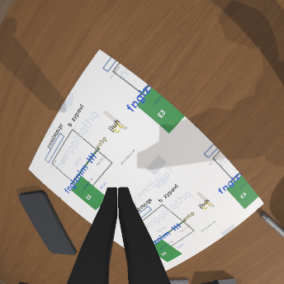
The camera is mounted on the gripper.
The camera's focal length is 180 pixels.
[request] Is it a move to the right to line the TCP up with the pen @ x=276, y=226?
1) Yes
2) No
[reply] 1
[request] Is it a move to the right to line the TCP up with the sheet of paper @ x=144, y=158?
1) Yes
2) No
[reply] 1
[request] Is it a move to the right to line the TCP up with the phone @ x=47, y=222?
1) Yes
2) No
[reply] 2
